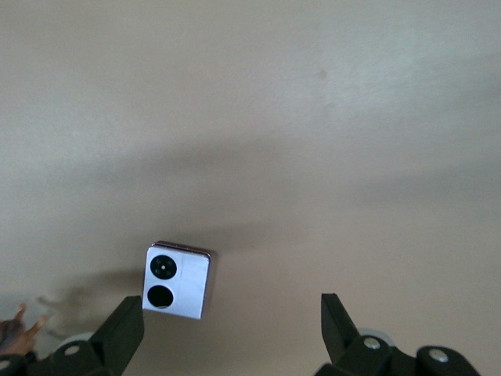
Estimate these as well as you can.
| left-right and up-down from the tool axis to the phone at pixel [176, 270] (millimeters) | left 76 / down 57 |
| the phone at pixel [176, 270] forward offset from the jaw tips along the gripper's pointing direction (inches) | 7 |
